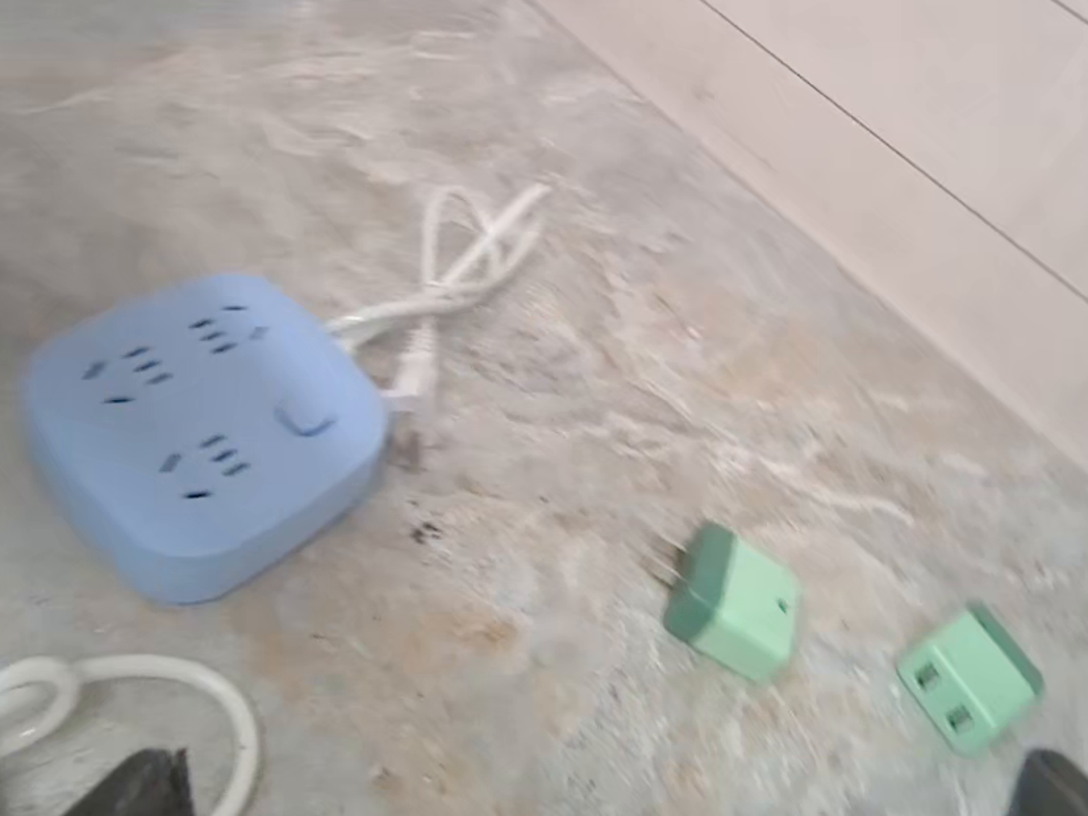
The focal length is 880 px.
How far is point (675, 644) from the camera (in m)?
0.34
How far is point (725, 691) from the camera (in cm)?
33.7
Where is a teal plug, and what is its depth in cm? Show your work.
Location: (966, 673)
Opposite edges: (928, 715), (1016, 644)
Apparent size = √((1016 - 928)² + (715 - 644)²) = 113 px
Real size ≈ 4.9 cm
Distance from the camera = focal length × real size / apparent size = 880 × 4.9 / 113 = 38.2 cm
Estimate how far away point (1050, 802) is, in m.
0.09
